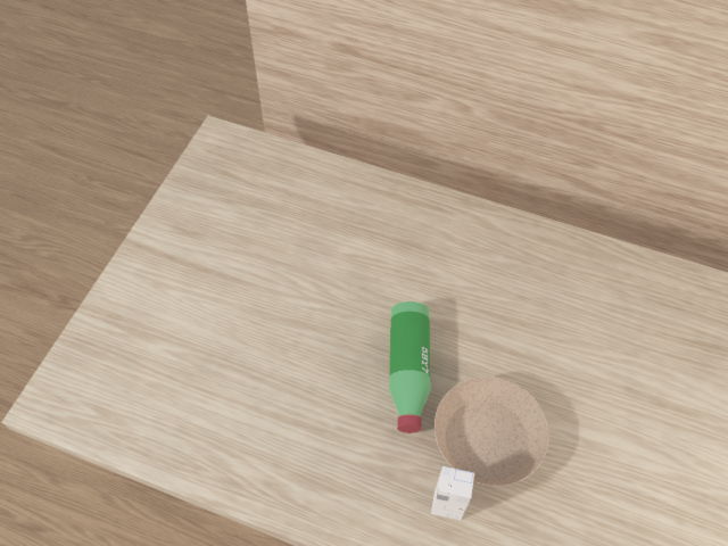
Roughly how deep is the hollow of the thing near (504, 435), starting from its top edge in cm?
3.7
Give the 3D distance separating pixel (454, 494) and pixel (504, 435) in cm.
15.8
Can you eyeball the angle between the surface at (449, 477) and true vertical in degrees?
90
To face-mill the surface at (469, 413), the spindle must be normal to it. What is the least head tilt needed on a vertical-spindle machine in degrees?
0
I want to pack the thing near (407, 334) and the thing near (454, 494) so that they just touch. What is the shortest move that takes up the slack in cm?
7.0
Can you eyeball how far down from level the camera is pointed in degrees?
58
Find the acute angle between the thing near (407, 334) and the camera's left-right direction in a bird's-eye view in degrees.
88
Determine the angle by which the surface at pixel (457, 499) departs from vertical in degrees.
1
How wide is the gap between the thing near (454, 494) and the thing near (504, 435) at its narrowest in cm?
0.9
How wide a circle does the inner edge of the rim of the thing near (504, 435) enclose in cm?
13.7
